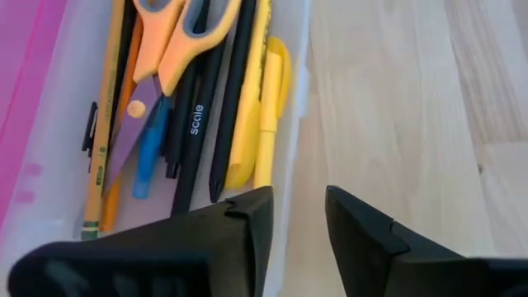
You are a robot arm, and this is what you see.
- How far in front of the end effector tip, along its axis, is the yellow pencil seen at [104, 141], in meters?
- Approx. 0.044 meters.
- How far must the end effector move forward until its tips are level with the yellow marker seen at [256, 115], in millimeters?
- Roughly 57 millimeters ahead of the tips.
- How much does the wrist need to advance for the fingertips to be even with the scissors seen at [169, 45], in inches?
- Approx. 2.6 inches.
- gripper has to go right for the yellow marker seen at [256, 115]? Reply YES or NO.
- NO
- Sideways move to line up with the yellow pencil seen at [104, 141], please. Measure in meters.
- Something like 0.101 meters left.
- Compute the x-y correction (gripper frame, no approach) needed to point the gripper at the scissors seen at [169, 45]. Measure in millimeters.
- Move the gripper 65 millimeters left and 60 millimeters up.
